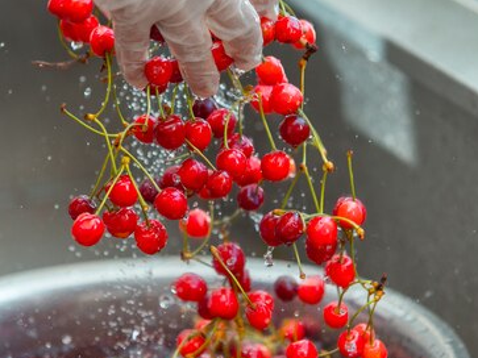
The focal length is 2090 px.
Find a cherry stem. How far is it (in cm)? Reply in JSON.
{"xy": [109, 86], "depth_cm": 129.3}
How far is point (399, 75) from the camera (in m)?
1.649
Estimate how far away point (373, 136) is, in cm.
167.5
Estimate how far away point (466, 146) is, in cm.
156.9
